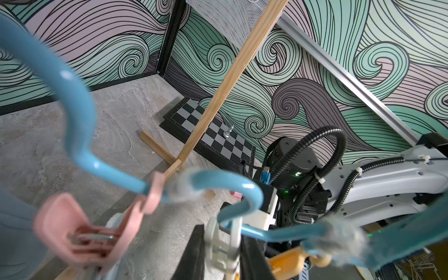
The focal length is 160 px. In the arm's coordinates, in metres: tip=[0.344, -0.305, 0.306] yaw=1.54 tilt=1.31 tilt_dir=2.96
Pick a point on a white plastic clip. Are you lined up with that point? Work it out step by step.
White plastic clip: pixel (319, 179)
Spot straight below the gripper: (221, 231)
Gap right in the picture ≈ 0.191 m
Gap up in the picture ≈ 0.108 m
Picture right, in the arm's axes = (cos(yaw), sin(yaw)) = (cos(1.54), sin(1.54)) = (0.031, 1.000)
Picture up, in the arm's axes = (-sin(yaw), cos(yaw)) = (-1.000, 0.031)
Move = gap right × picture right + gap up × picture up = 0.191 × (0.031, 1.000) + 0.108 × (-1.000, 0.031) = (-0.102, 0.194) m
Target = tip + move = (0.344, -0.305) + (-0.102, 0.194) = (0.242, -0.111) m
Length of the move = √((-0.102)² + 0.194²) = 0.219 m
Lined up (within 0.02 m)? 0.219 ≥ 0.02, so no
